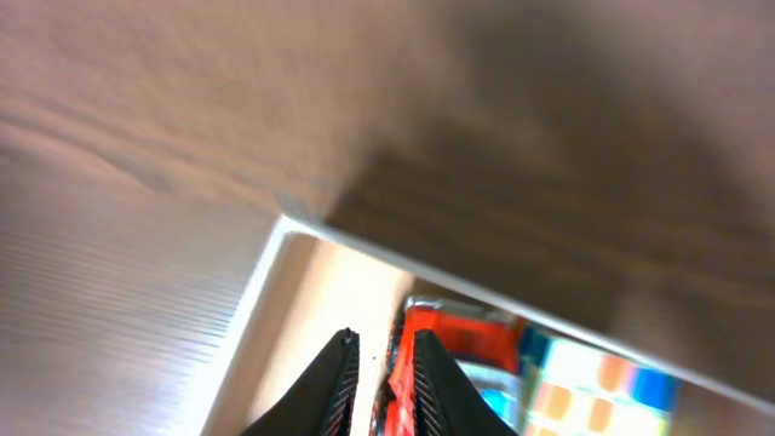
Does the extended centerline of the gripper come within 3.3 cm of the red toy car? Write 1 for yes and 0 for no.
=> 0
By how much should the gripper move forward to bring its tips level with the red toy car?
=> Roughly 7.8 cm.
